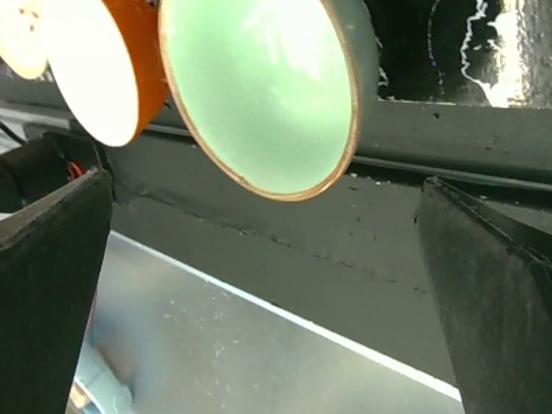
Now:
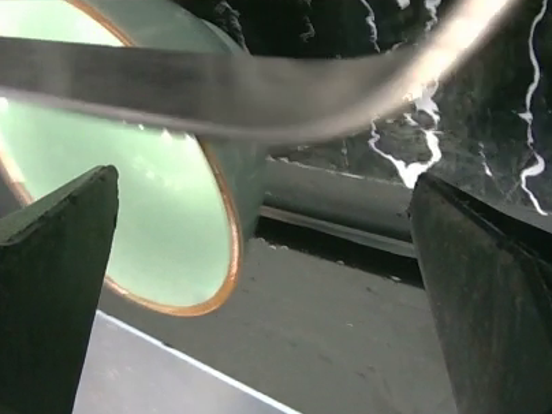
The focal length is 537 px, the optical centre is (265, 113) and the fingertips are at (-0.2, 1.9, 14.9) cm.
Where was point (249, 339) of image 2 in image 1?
[352, 284]
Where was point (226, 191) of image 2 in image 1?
[354, 71]
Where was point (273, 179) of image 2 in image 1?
[381, 127]
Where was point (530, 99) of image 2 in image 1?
out of view
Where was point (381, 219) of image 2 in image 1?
[469, 154]
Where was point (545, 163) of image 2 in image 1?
out of view
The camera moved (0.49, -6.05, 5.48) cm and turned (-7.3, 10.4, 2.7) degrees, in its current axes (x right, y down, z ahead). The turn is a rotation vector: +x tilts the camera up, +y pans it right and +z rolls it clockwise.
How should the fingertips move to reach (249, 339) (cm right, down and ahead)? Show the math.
Match in image 1: (352, 284)
Lens distortion: small
Without the rotation = (352, 284) rotated by (7.3, -10.4, -2.7) degrees = (259, 207)
Parallax in y = 207 - 339 = -132 px
Pixels from centre = 207 - 113 = 94 px
Depth = (focal length · move down - pixels from centre · move ahead) / parallax = (537 · (-6.05) - 94 · 5.48) / (-132) = (-3248.85 - 515.12) / (-132) = -3763.97 / (-132) = 28.5 cm
Right of the camera = (x - centre x) · depth / focal length = (249 - 265) · 28.5 / 537 = -0.8 cm
Down from the camera = (y - centre y) · depth / focal length = (339 - 113) · 28.5 / 537 = 12.0 cm
Offset = (right, down, depth) - fingertips = (-0.8, 12.0, 28.5) - (-0.2, 1.9, 14.9) = (-0.6, 10.1, 13.6) cm
Between the fingers? no
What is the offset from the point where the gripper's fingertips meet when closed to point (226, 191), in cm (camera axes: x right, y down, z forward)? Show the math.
Match in image 1: (354, 71)
Lens distortion: small
Without the rotation = (354, 71) rotated by (7.3, -10.4, -2.7) degrees = (253, 0)
Parallax in y = 0 - 191 = -191 px
Pixels from centre = 0 - 113 = -113 px
Depth = (focal length · move down - pixels from centre · move ahead) / parallax = (537 · (-6.05) - (-113) · 5.48) / (-191) = (-3248.85 - (-619.24)) / (-191) = -2629.61 / (-191) = 13.8 cm
Right of the camera = (x - centre x) · depth / focal length = (226 - 265) · 13.8 / 537 = -1.0 cm
Down from the camera = (y - centre y) · depth / focal length = (191 - 113) · 13.8 / 537 = 2.0 cm
Offset = (right, down, depth) - fingertips = (-1.0, 2.0, 13.8) - (-0.2, 1.9, 14.9) = (-0.8, 0.1, -1.1) cm
Between the fingers? yes
